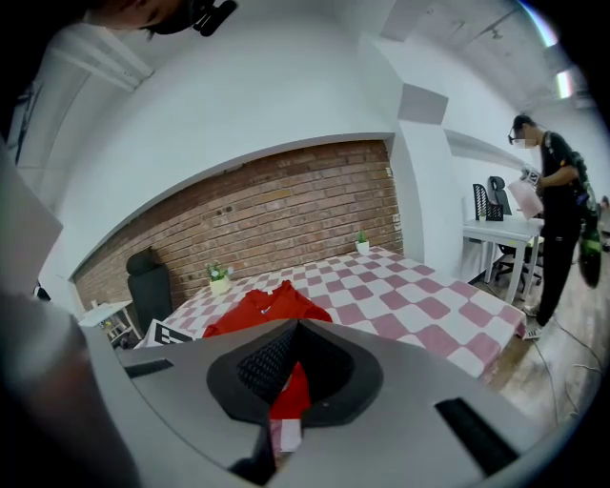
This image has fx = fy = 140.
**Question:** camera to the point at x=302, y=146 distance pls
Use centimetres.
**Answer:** That's 69.1 cm.

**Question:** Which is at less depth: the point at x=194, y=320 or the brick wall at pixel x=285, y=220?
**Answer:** The point at x=194, y=320.

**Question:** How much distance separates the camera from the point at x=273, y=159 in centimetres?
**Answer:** About 76.3 cm from the camera.

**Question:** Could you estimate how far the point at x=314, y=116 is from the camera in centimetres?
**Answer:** Roughly 59.9 cm.

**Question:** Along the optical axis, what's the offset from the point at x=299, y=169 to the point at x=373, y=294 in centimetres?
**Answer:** Estimated -35.7 cm.

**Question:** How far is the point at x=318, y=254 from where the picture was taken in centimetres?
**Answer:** 88.4 cm.

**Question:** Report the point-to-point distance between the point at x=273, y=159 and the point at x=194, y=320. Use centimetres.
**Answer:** Roughly 91.6 cm.

